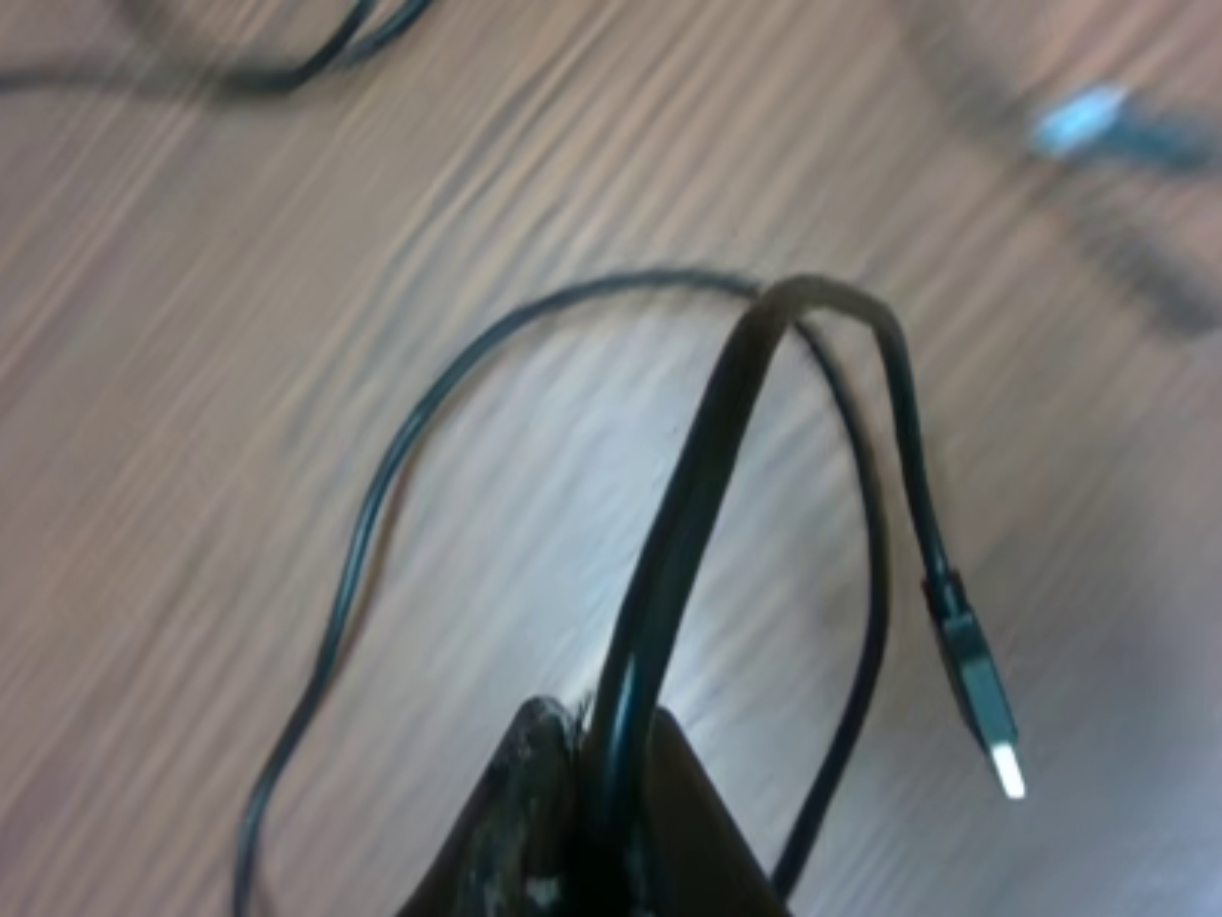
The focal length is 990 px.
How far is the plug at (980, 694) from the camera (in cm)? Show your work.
True size ≈ 6.1 cm
Edge pixels: (939, 579), (1019, 799)
Size in pixels = √((1019 - 939)² + (799 - 579)²) = 234 px
Distance from the camera = focal length · true size / size in pixels = 990 · 6.1 / 234 = 25.8 cm
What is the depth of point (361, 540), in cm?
29.7
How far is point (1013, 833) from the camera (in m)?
0.261
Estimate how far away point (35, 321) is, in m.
0.325
